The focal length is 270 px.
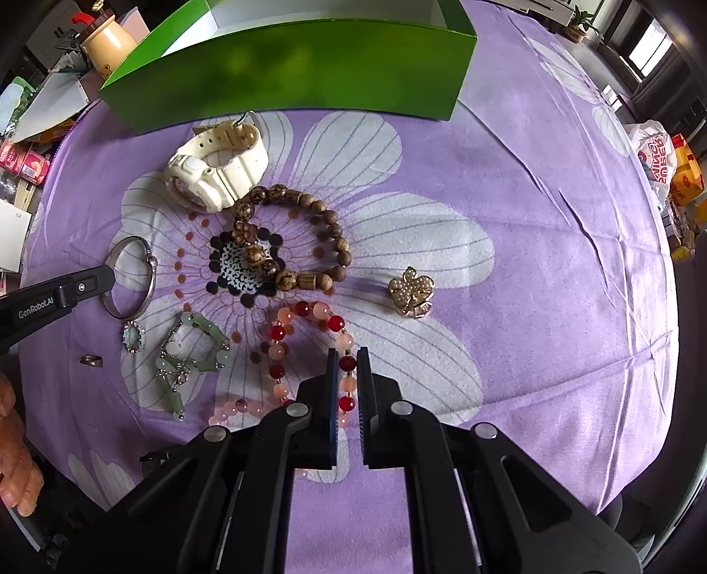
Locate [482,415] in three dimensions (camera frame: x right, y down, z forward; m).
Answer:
(0.071, 0.069, 0.122)

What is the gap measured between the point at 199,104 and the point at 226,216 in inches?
4.02

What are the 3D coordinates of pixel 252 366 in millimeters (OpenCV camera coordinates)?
(-51, 42, 133)

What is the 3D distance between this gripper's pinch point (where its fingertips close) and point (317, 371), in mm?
18

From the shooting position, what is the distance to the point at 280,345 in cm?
13.4

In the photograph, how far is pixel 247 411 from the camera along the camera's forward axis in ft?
0.421

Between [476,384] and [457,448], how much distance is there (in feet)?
0.248

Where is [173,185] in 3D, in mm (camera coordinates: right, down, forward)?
(-101, -59, 125)

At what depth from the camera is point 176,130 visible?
0.166 m

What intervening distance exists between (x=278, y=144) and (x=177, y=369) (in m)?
0.154

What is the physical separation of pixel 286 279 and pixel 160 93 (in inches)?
7.01

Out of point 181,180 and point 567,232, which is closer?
point 181,180

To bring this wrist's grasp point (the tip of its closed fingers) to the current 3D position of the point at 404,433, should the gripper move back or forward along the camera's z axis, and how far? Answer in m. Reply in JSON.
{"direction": "back", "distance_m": 0.065}

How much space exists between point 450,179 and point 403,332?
0.094 metres

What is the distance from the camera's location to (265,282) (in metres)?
0.140

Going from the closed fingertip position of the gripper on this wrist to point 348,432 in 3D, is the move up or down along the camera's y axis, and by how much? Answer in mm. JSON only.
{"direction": "down", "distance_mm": 38}

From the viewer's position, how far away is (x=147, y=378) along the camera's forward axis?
13.3 centimetres

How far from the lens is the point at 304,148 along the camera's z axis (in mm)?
153

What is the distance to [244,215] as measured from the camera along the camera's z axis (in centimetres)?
14.0

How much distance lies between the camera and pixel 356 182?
147mm

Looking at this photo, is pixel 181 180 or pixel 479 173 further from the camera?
pixel 479 173

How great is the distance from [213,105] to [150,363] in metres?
0.186

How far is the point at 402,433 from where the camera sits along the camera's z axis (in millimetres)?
65

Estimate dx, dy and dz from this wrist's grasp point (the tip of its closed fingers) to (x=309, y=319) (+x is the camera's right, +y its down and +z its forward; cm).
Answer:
(-2.1, -2.0, 0.6)
